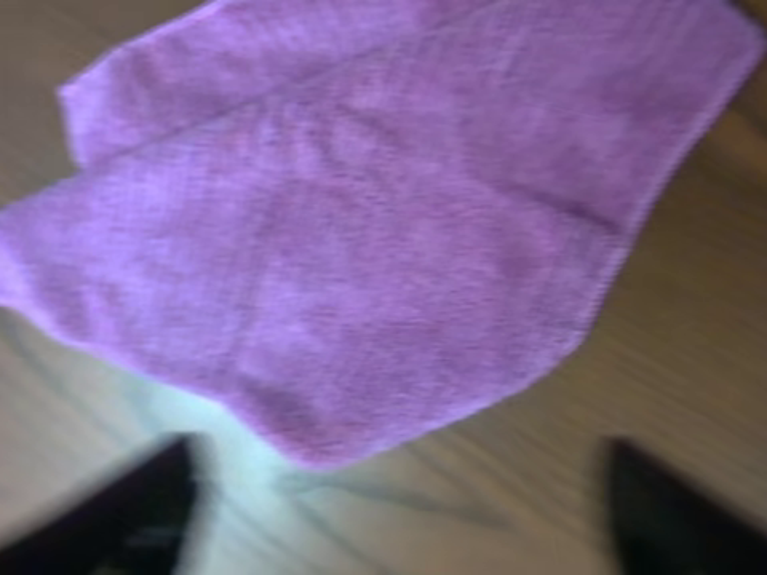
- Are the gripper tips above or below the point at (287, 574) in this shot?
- above
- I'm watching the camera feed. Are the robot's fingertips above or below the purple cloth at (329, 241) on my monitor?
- below
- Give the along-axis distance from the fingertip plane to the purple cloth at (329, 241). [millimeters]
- 145 mm
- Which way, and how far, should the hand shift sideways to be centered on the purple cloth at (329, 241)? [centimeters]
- left: 3.0 cm
